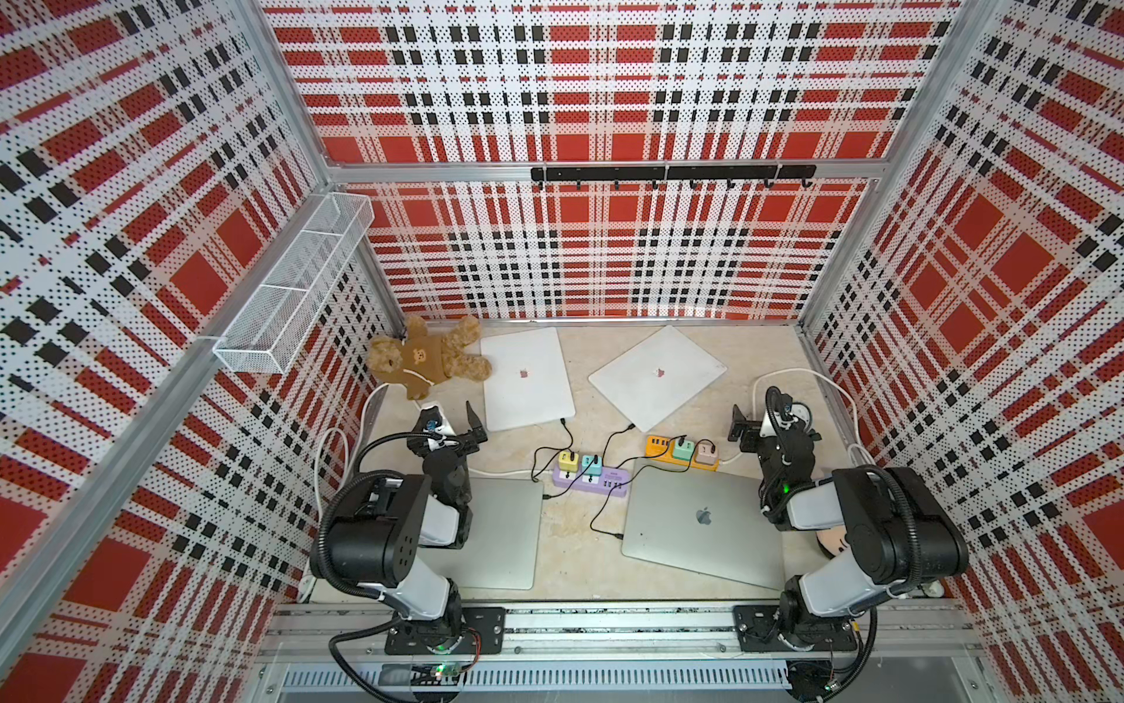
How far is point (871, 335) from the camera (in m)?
1.005
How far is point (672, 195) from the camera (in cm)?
99.0
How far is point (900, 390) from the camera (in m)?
0.916
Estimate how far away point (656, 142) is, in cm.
88.5
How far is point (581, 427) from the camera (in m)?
1.023
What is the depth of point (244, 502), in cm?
71.1
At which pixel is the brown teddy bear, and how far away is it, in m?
(418, 359), 1.047 m
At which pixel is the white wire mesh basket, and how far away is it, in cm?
(266, 334), 69.5 cm
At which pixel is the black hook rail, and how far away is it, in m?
(617, 174), 0.897 m
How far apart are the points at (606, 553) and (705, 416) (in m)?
0.406
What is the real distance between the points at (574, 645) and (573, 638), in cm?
1.1
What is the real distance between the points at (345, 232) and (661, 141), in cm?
65.1
